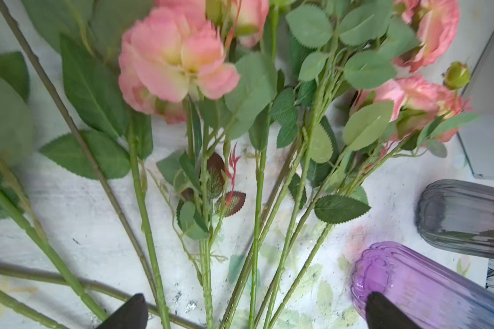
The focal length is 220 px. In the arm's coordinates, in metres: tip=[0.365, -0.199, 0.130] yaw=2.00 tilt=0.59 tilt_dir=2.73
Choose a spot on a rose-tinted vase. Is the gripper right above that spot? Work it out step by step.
Rose-tinted vase: at (475, 219)
Spot straight below the gripper: (208, 239)
Error right in the picture ≈ 0.349 m
Error up in the picture ≈ -0.017 m (measured parallel to the ground, though from here the point appears above the landing spot)
Picture right, in the arm's axes = (cos(yaw), sin(yaw)) = (cos(2.00), sin(2.00)) = (-0.416, 0.909)
Picture up, in the arm's axes = (-sin(yaw), cos(yaw)) = (-0.909, -0.416)
Move = error right × picture right + error up × picture up = 0.349 × (-0.416, 0.909) + (-0.017) × (-0.909, -0.416) = (-0.130, 0.324) m
New position = tip + move = (0.365, -0.199) + (-0.130, 0.324) = (0.235, 0.125) m
Length of the move = √((-0.130)² + 0.324²) = 0.349 m
Lined up (within 0.02 m)? 0.349 ≥ 0.02, so no
